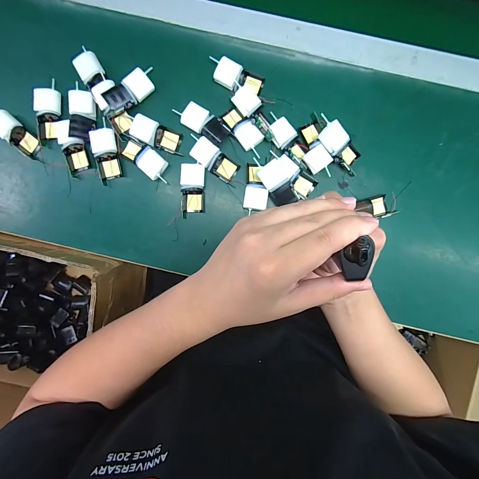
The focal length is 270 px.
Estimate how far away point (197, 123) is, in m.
0.41
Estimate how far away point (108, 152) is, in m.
0.42
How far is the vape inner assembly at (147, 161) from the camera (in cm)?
42.7
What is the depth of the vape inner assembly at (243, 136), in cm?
41.9
